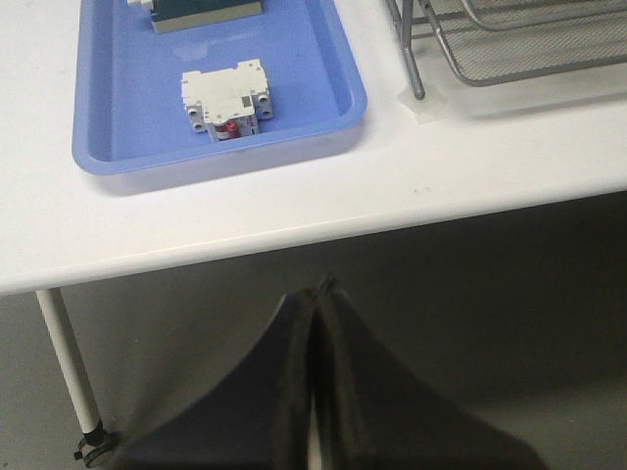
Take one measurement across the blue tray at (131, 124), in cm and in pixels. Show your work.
Actual span ≈ 26.6 cm
Edges: (76, 87), (362, 87)
Span in pixels = 362 − 76 = 286 px
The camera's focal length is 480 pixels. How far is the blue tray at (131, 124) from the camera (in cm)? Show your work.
Distance = focal length × actual span ÷ span in pixels = 480 × 26.6 ÷ 286 = 44.6 cm
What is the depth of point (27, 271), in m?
0.391
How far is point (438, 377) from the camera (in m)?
1.044
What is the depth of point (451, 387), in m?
1.034
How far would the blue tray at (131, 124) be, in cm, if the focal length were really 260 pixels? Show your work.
Distance = focal length × actual span ÷ span in pixels = 260 × 26.6 ÷ 286 = 24.2 cm
